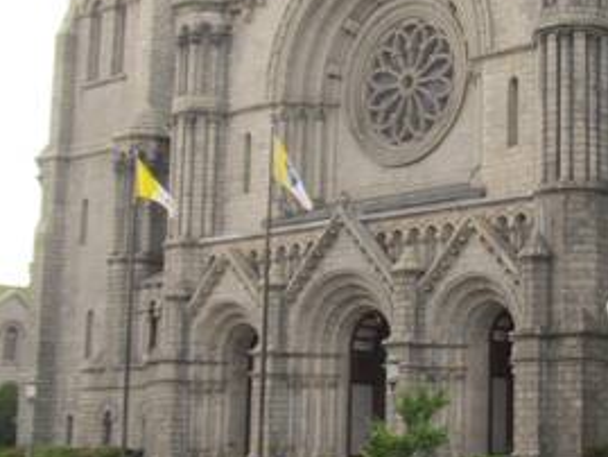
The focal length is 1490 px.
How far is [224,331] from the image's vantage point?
51.9 meters

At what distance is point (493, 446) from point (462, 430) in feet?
5.32

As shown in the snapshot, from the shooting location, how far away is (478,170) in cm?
4544

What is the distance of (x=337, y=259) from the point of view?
47001 mm

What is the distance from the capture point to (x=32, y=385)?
57.2 metres

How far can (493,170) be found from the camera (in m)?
44.2

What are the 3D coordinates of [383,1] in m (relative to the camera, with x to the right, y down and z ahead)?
(2.70, -7.81, 51.01)

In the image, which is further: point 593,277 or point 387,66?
point 387,66

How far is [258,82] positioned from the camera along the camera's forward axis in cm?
5273

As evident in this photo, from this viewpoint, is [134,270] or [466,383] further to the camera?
[134,270]

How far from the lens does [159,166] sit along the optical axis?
5774 cm

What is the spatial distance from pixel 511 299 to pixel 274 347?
9.53 metres

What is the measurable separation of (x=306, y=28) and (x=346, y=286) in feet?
32.8

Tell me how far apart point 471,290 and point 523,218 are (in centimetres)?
275

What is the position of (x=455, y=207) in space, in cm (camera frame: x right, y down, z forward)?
(449, -63, 4415)

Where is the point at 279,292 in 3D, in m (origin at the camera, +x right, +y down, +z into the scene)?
(-0.78, 2.06, 48.25)

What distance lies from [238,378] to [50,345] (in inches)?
487

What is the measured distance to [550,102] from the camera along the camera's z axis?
136 ft

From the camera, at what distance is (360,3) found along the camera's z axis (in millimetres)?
51501

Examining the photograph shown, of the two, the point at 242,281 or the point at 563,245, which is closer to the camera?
the point at 563,245

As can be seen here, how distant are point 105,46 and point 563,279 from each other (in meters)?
29.2
